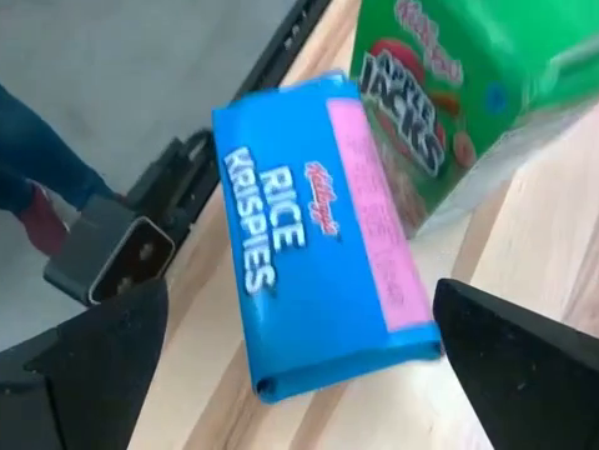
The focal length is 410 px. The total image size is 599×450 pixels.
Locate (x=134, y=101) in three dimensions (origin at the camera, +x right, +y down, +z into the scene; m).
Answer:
(-0.518, -0.384, 1.214)

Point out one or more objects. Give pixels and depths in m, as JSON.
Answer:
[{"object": "green cereal box", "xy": [474, 101], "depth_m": 0.119}, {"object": "blue cereal box", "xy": [323, 238], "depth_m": 0.087}]

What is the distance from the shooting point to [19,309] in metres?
1.03

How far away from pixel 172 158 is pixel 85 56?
137.4 centimetres

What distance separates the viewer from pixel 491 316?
0.284 feet

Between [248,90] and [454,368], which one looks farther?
[248,90]

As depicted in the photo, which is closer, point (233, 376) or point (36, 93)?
point (233, 376)

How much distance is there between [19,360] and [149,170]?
14.1 cm

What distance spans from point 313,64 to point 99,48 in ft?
4.37

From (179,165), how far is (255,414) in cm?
12.7

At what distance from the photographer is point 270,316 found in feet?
0.27

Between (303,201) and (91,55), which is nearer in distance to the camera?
(303,201)

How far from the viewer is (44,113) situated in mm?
1217

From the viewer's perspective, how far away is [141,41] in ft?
4.24

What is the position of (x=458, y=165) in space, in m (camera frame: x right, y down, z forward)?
(0.053, -0.020, 0.140)

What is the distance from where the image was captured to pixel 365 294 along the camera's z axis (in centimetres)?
8.3

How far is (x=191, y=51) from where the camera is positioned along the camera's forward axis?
126.9cm

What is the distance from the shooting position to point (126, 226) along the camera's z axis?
0.535 feet
